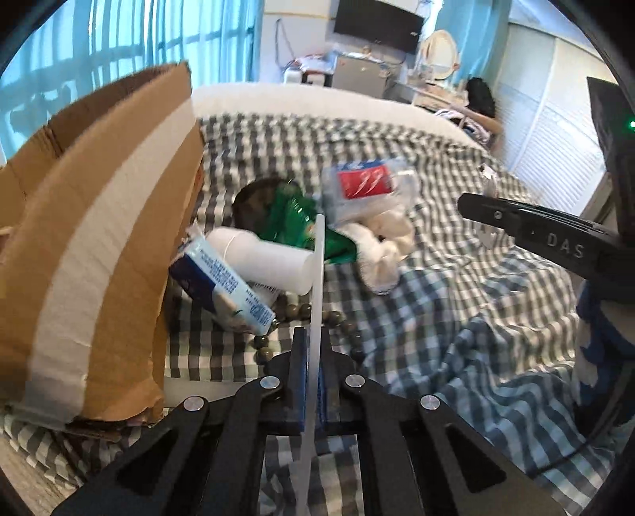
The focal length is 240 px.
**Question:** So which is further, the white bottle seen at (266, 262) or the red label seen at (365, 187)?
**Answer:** That would be the red label.

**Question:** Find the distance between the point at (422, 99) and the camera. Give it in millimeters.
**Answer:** 1324 mm.

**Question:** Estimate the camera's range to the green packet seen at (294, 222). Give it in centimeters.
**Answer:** Roughly 21.1 cm from the viewpoint.

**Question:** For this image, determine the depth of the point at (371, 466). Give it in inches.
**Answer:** That's 1.6 in.

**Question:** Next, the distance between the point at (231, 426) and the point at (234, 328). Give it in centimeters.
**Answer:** 12.4 cm or so.

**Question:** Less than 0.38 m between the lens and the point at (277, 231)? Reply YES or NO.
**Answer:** YES.

